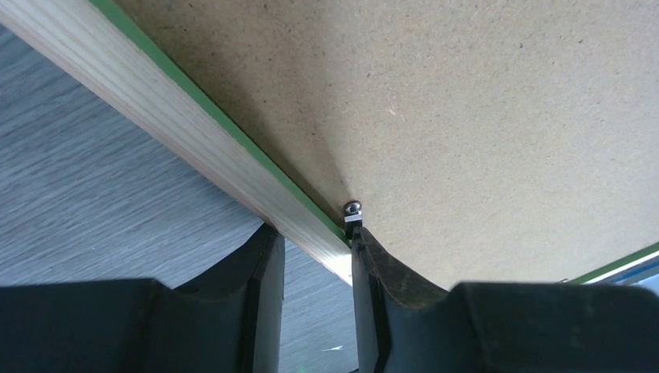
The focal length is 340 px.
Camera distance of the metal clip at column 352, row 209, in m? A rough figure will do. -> The metal clip at column 352, row 209 is at a depth of 0.14 m.
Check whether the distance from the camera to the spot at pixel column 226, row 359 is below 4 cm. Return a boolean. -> False
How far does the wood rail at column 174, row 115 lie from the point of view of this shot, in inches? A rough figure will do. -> Relative to the camera, the wood rail at column 174, row 115 sits at a depth of 3 in.
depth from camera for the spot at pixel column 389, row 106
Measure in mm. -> The camera is separated from the spot at pixel column 389, row 106 by 113 mm.
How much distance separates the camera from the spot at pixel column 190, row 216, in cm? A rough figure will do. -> The spot at pixel column 190, row 216 sits 14 cm from the camera.
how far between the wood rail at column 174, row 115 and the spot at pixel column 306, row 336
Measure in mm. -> Measured in 3D, the distance from the wood rail at column 174, row 115 to the spot at pixel column 306, row 336 is 230 mm.
